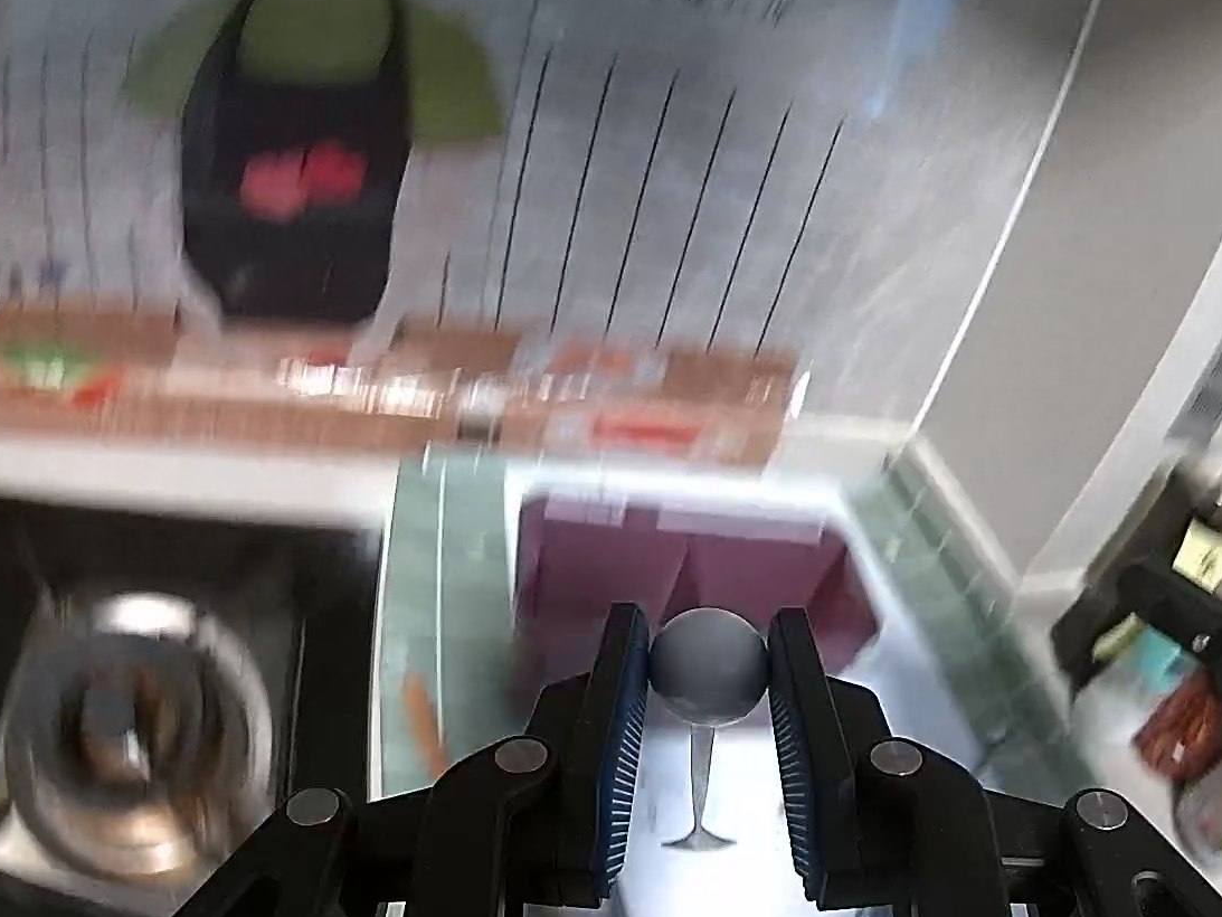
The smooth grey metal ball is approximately 21 mm in width.
